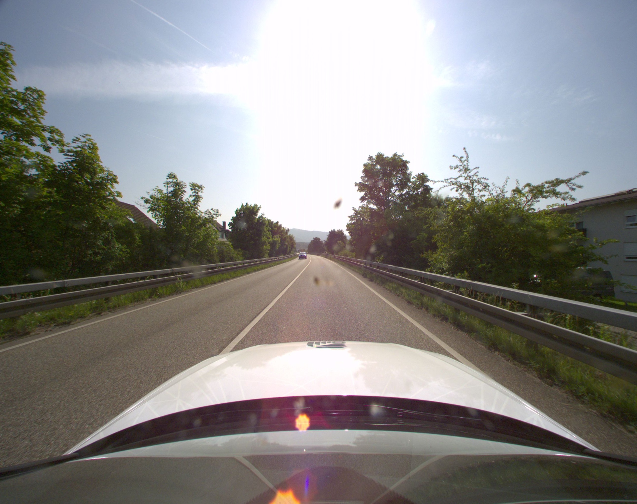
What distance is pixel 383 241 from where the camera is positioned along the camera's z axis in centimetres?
1448

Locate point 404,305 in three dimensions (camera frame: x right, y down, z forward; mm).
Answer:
(2420, 1594, 7086)

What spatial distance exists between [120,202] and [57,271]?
259cm

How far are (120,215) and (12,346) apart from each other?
18.6 feet

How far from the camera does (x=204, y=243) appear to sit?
49.9 ft

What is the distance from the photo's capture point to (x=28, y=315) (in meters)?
4.76

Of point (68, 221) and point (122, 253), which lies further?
point (122, 253)

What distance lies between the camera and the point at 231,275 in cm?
1499

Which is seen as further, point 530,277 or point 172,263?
point 172,263

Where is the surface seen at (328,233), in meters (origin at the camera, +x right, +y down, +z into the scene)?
(1.71, -4.72, 68.71)

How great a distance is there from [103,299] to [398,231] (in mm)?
12929

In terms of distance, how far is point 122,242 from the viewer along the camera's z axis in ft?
30.0

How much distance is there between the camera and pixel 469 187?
7759 mm

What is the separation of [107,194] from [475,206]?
1137cm

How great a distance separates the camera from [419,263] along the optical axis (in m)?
12.0

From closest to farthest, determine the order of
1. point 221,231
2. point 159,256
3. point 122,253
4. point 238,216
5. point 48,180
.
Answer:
point 48,180, point 122,253, point 159,256, point 238,216, point 221,231

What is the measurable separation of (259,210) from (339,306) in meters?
25.0

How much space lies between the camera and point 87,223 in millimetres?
7128

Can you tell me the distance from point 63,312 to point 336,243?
60.7 metres

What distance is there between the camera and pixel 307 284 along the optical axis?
12.0 m

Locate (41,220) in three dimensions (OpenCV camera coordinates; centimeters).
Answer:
(-785, -82, 665)

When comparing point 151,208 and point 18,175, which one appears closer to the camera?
point 18,175

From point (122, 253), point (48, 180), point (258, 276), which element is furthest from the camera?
point (258, 276)
